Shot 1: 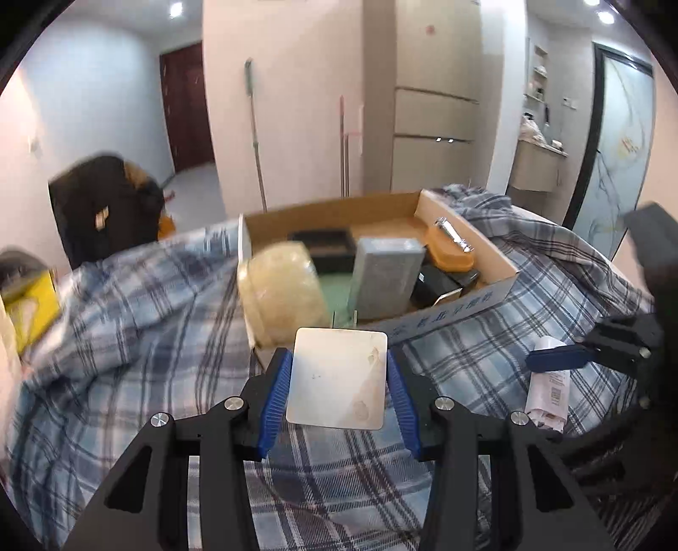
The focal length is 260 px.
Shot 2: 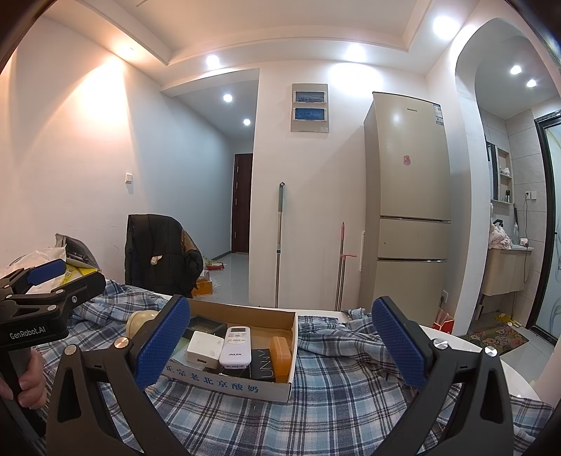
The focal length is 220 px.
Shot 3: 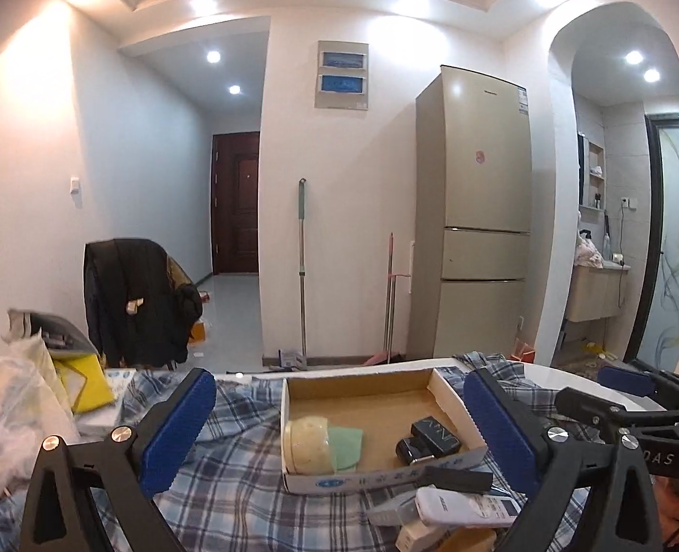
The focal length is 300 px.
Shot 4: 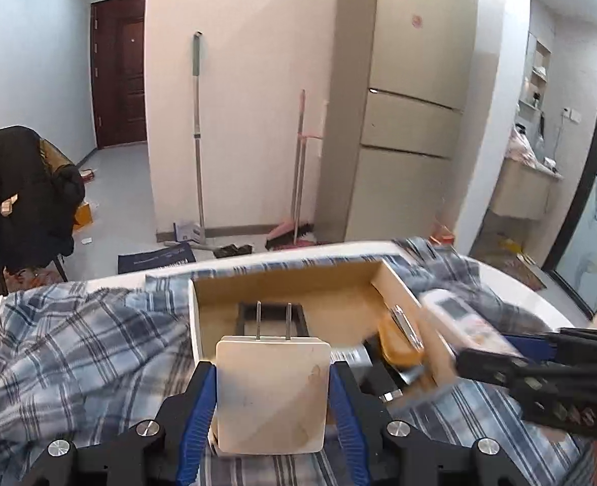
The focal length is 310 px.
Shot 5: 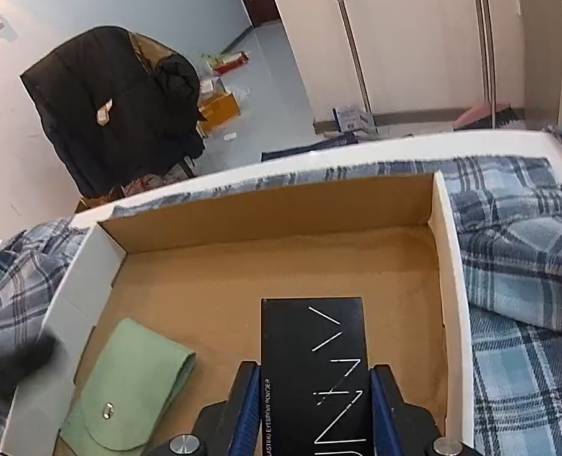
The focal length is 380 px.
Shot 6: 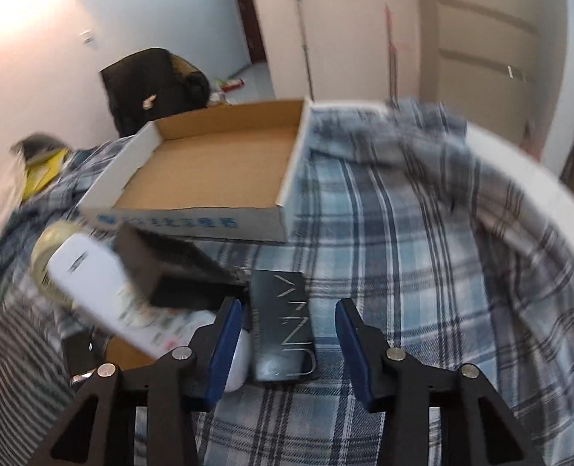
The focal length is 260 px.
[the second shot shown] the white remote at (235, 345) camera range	0.272 meters
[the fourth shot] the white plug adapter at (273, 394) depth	0.111 meters
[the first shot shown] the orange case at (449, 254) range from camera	0.230 meters
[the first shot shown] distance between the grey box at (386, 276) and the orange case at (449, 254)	0.086 meters
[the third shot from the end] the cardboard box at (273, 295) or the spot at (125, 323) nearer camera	the spot at (125, 323)
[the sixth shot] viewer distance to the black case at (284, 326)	0.135 meters
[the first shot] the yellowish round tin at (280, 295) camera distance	0.146 meters
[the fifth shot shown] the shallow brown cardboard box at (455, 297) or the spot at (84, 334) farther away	the spot at (84, 334)
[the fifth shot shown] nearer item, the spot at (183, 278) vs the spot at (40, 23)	the spot at (183, 278)
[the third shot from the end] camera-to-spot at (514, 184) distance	1.637 meters
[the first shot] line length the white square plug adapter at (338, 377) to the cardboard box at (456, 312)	0.131 meters
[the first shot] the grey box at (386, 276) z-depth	0.187 meters
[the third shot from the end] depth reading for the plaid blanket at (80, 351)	0.236 meters
